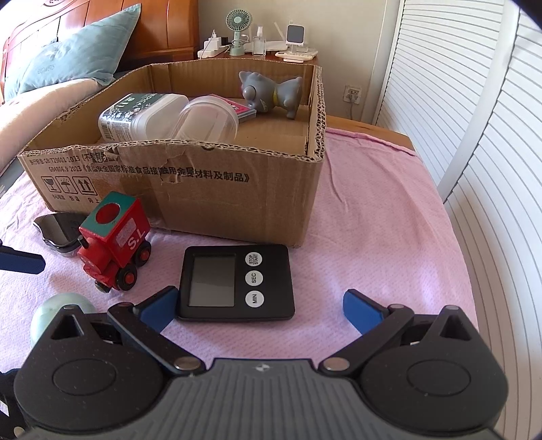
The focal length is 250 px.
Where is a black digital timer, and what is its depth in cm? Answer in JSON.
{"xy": [226, 283], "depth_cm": 15.0}
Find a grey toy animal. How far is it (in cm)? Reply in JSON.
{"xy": [262, 93], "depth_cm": 25.1}
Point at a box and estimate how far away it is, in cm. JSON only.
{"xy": [253, 190], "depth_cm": 13.5}
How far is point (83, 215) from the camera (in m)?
0.180
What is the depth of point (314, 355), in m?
0.130
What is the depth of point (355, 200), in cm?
21.2
